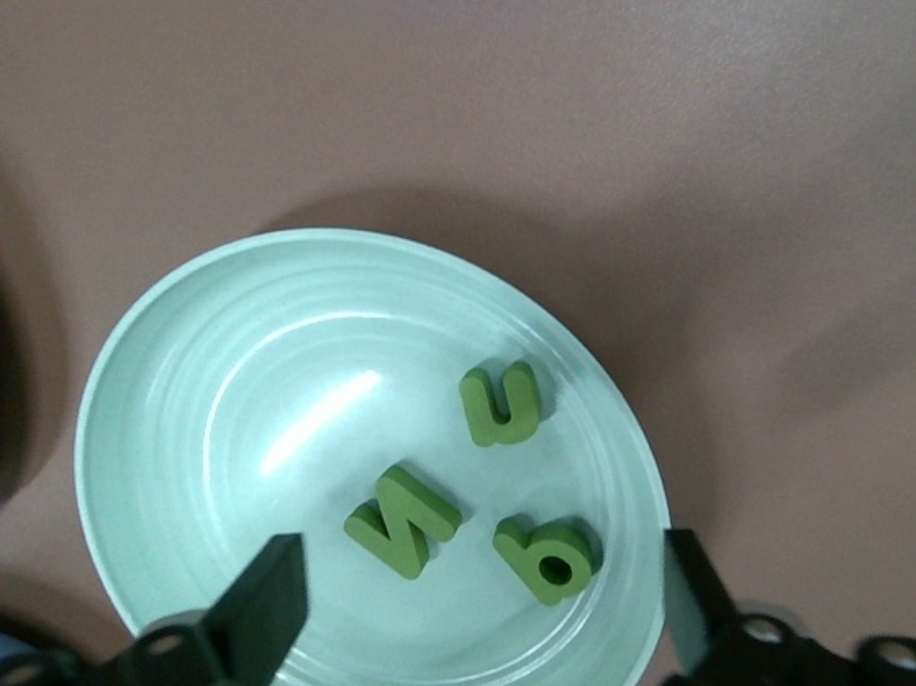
teleop check: sideways distance from claw to the green letter at <413, 509>?
a: right by 0.027 metres b: left by 0.027 metres
b
From the tips of the fingers, how far is it to the smooth round mint green plate at <292, 365>?
a: 0.066 metres b: 0.095 metres
b
How far must I push the gripper forward so the fingertips line up with the green letter at <413, 509>?
a: 0.078 metres b: 0.046 metres
b
